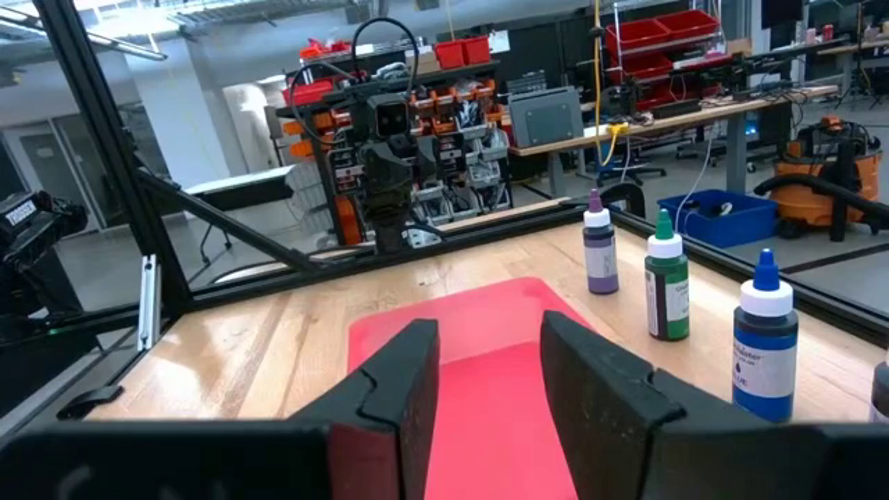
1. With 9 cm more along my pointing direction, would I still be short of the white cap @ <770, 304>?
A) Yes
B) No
A
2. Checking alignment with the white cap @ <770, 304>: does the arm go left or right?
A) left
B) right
B
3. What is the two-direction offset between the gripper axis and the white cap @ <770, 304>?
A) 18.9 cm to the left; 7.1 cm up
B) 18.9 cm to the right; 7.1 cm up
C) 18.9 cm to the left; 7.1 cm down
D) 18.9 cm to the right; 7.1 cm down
D
